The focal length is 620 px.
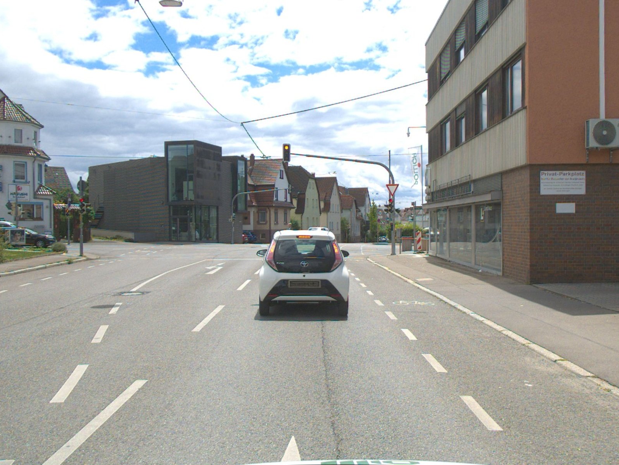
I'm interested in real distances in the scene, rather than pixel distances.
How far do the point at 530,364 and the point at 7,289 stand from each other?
14.4 m

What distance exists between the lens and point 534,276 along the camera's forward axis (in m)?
16.1

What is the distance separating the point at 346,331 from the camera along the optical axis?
9.47 metres

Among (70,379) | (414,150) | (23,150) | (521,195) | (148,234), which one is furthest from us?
(414,150)

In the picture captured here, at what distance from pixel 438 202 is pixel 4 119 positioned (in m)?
43.5

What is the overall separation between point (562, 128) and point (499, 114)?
11.5 feet

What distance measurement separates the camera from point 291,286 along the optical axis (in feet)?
33.2

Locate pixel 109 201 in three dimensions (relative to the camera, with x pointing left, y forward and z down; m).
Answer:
(22.55, 71.62, -3.33)

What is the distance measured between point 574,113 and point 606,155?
1340 mm

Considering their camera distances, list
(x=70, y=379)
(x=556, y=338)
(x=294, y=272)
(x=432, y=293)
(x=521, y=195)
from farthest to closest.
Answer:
1. (x=521, y=195)
2. (x=432, y=293)
3. (x=294, y=272)
4. (x=556, y=338)
5. (x=70, y=379)

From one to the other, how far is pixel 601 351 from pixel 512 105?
11467 mm

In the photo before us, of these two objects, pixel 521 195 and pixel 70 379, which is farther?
pixel 521 195

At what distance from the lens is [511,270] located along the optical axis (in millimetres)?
17863

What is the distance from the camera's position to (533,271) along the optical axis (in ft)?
53.0

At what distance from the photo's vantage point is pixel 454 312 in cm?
1184

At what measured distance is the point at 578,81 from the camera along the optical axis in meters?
15.9

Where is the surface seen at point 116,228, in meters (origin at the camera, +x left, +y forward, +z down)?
(21.73, 71.41, -0.44)

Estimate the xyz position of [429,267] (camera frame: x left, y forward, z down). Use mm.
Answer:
(-4750, 24523, 1308)

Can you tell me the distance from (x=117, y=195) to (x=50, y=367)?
214ft

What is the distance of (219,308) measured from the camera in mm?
12169

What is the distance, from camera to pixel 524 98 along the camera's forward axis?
54.0 ft

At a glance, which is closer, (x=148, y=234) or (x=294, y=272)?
(x=294, y=272)

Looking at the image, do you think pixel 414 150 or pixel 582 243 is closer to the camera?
pixel 582 243
